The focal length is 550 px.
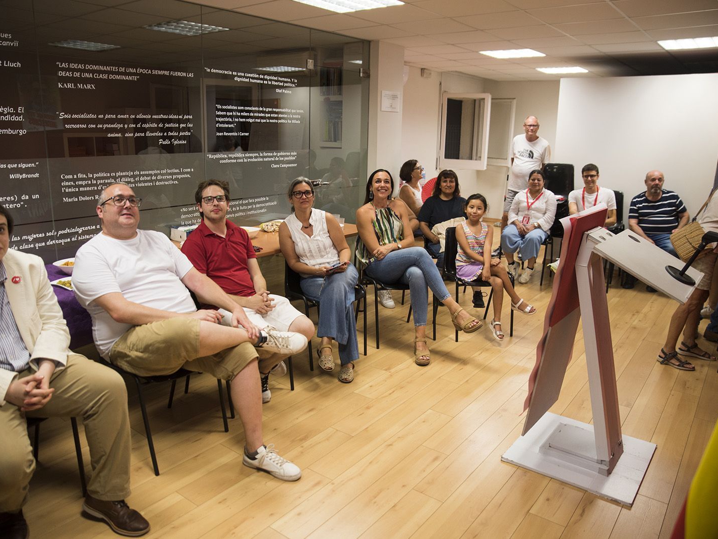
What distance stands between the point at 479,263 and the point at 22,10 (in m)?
3.39

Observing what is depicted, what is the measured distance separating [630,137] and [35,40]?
614 cm

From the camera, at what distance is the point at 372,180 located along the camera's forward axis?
4352 millimetres

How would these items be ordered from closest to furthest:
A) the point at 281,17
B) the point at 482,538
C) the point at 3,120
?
the point at 482,538 → the point at 3,120 → the point at 281,17

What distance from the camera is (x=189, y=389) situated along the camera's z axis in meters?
3.32

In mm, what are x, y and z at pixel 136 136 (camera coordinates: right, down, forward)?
(-1519, -908, 3699)

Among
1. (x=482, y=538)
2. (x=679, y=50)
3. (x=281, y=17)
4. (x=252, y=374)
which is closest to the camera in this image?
(x=482, y=538)

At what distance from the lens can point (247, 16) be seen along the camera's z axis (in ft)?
14.1

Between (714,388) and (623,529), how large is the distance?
1.79 m

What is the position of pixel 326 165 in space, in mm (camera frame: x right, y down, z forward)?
(-320, -1036, 5431)

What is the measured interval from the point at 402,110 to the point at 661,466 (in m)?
6.00

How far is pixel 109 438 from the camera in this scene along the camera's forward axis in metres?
2.08

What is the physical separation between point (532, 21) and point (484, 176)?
5848 mm

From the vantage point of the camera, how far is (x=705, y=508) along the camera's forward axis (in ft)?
1.62

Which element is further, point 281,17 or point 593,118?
point 593,118

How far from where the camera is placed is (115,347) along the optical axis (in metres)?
2.45

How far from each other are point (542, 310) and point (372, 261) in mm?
1933

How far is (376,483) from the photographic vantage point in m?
2.45

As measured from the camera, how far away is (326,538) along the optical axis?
6.86 feet

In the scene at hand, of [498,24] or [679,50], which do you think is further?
[679,50]

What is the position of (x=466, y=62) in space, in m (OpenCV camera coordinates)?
(1.43, -2.75, 7.33)

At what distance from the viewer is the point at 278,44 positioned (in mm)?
4738
